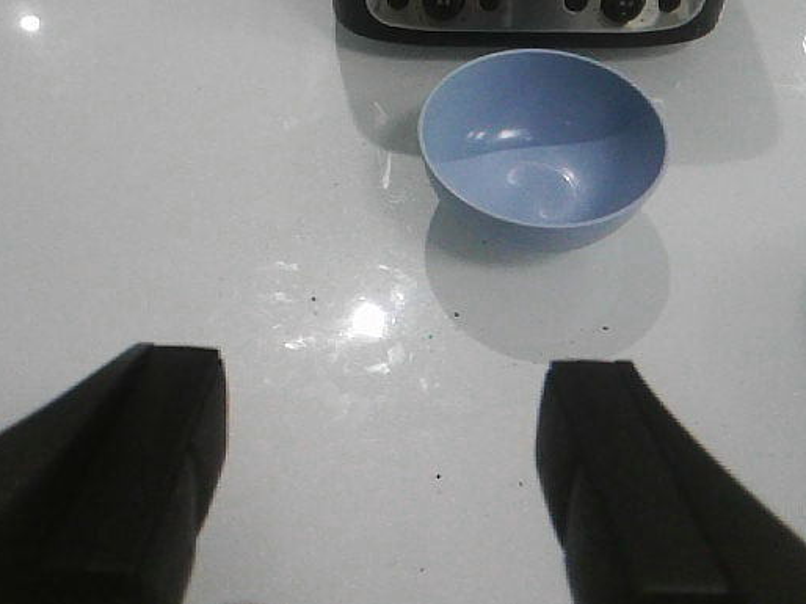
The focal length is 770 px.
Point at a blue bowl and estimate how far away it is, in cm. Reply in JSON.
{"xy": [540, 137], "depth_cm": 48.0}
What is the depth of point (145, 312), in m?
0.419
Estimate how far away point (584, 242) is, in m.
0.398
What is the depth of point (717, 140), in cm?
49.0
